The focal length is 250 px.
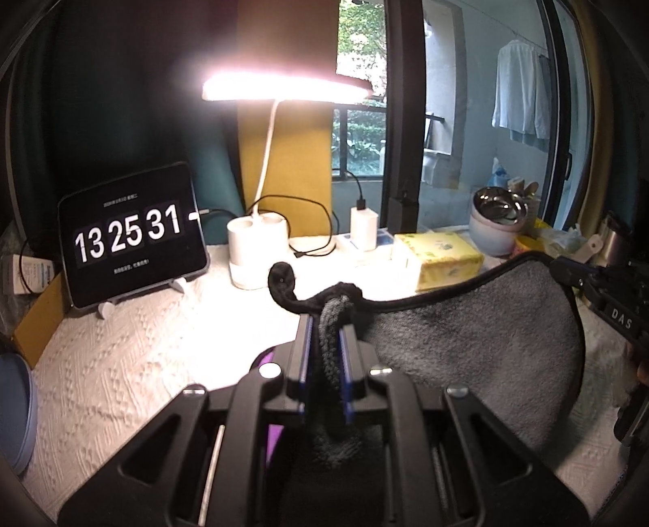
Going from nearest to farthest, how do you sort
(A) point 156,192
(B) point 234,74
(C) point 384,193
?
(B) point 234,74, (A) point 156,192, (C) point 384,193

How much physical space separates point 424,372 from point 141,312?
34.7 cm

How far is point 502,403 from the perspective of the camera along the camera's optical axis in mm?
113

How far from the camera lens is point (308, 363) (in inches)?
3.30

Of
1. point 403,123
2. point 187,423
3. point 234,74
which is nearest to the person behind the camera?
point 187,423

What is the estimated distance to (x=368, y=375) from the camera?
0.077m

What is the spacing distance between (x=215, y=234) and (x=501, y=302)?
0.426 metres

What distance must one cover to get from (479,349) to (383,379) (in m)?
0.124

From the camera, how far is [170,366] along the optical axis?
0.696ft

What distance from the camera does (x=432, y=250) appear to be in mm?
332

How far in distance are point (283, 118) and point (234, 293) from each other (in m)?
0.252

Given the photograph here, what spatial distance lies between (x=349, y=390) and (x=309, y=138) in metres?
0.333

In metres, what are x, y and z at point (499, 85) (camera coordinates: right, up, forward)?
(1.320, 1.318, 1.134)

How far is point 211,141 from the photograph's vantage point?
316 millimetres

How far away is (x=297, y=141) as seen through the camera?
0.323m

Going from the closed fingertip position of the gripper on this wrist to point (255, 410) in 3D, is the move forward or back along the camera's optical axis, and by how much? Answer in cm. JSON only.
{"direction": "back", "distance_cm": 7.2}

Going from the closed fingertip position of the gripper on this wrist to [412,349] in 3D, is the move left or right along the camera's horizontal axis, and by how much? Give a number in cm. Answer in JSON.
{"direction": "right", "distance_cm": 6.1}

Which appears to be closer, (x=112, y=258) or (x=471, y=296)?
(x=471, y=296)

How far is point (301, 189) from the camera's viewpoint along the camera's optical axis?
372 millimetres

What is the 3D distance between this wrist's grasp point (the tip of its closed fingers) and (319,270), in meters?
0.254

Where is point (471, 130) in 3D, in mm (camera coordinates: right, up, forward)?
(1395, 1232, 1778)

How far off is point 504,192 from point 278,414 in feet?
1.804

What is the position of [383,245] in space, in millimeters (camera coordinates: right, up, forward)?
(100, 27, 399)

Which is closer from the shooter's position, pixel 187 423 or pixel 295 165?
pixel 187 423

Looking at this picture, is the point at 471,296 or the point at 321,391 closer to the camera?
the point at 321,391

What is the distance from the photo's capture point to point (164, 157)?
317 mm

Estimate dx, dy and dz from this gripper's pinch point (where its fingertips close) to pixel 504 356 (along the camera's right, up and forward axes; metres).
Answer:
(0.138, -0.037, 0.010)
